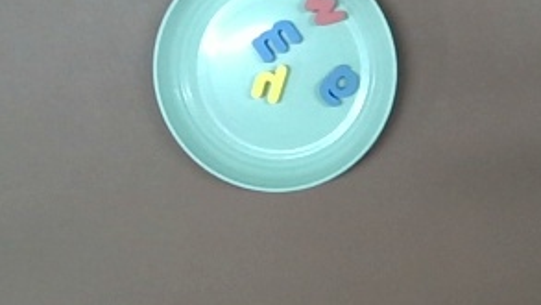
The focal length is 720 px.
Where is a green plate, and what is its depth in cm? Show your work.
Pixel: (276, 58)
Opposite edges: (154, 70), (396, 70)
Span in pixels = 396 - 154 = 242 px
Physical span: about 20.0 cm
Distance = focal length * physical span / span in pixels = 720 * 20.0 / 242 = 59.5 cm
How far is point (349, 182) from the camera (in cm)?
61.6
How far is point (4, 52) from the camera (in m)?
0.621
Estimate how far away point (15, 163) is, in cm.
62.9
